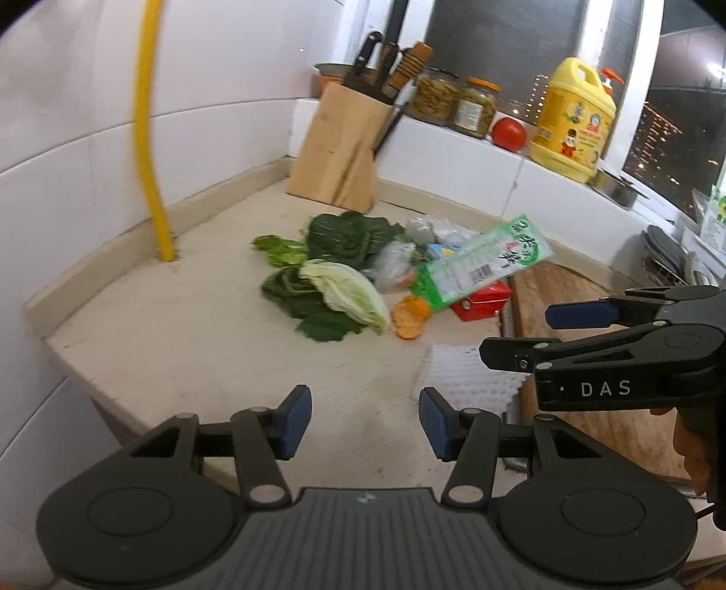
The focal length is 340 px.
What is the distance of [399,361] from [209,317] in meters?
0.185

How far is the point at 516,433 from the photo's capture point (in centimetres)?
8.6

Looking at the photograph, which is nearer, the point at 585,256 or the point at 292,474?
the point at 292,474

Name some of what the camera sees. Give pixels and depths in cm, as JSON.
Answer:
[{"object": "small red carton", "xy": [483, 301], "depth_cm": 36.4}, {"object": "beige stone counter", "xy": [190, 344], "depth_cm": 27.0}, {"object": "green printed plastic wrapper", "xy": [485, 261], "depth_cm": 35.4}]

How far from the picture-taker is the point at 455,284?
360 millimetres

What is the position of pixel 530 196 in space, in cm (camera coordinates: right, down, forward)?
(30.7, -21.7, 54.9)

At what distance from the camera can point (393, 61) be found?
41.7 cm

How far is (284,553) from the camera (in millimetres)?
43

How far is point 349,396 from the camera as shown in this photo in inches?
10.48

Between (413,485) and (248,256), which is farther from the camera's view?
(248,256)

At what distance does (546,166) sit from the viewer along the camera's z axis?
515mm

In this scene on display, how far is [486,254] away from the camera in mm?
357

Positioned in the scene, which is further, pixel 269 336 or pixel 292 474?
pixel 269 336

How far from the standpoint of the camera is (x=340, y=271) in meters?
0.319

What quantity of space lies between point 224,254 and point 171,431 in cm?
34.4

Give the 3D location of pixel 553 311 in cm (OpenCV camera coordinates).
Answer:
(12.8, -0.1, 20.5)

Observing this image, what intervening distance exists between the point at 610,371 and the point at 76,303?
415 mm

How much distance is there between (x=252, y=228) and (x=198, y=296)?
0.542 ft
